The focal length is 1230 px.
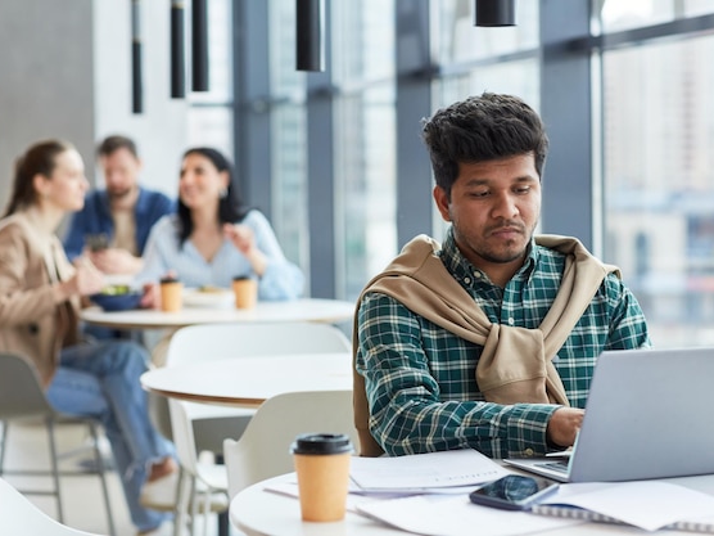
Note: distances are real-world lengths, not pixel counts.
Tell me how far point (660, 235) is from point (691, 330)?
36 cm

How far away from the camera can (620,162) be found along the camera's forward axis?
14.1ft

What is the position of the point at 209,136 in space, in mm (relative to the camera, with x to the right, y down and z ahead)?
(-953, -849, 8009)

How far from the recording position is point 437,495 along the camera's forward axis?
1518 millimetres

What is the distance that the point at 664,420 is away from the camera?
1.53m

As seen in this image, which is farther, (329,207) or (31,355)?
(329,207)

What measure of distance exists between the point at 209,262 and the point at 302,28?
2.10m

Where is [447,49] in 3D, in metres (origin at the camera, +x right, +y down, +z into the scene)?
(0.40, -0.95, 5.39)

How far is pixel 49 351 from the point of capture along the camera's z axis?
14.9ft

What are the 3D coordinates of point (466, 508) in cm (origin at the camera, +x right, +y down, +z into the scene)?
(13, 28, 146)

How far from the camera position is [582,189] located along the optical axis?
4.25 m

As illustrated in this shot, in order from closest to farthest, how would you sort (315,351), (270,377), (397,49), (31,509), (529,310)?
(31,509) < (529,310) < (270,377) < (315,351) < (397,49)

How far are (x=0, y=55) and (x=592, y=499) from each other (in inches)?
254

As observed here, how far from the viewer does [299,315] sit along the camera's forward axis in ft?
14.6

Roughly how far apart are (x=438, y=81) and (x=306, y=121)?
66.9 inches

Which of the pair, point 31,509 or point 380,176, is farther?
point 380,176

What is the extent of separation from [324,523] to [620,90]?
123 inches

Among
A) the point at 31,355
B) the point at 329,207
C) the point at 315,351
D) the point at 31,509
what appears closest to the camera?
the point at 31,509

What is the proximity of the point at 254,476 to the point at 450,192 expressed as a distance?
85 centimetres

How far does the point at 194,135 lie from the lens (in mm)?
7936

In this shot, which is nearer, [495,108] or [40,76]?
[495,108]

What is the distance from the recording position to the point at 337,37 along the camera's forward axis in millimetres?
6669

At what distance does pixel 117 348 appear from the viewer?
4.57m
